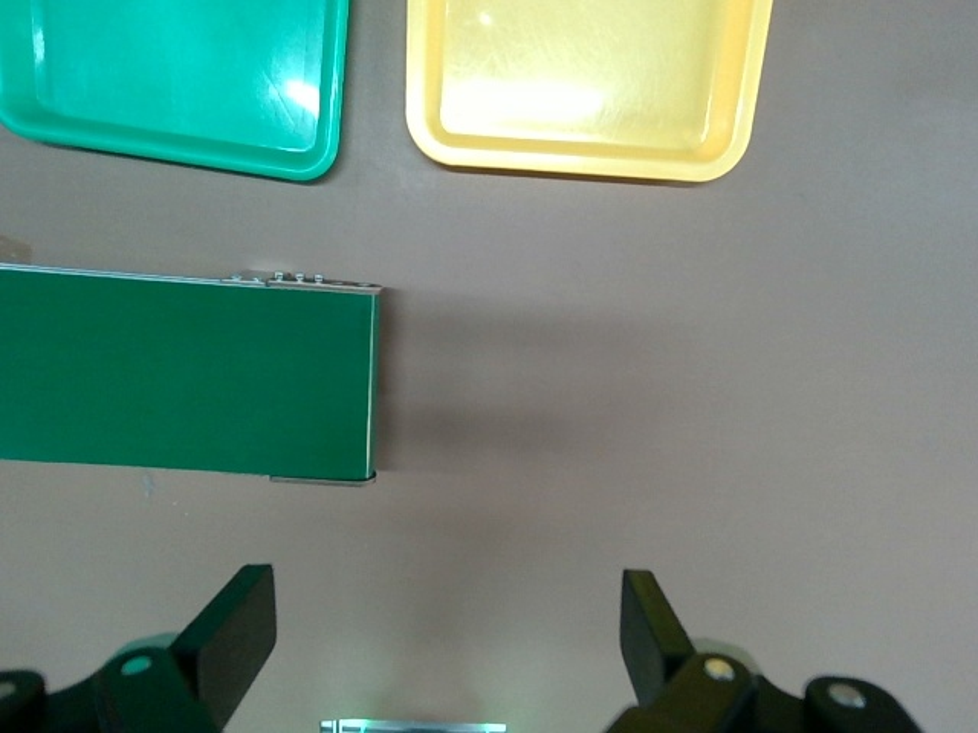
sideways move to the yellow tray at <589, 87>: right by 0.089 meters
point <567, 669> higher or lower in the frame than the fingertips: lower
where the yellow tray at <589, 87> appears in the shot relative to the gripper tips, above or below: above
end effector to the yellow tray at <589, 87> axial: 0.328 meters
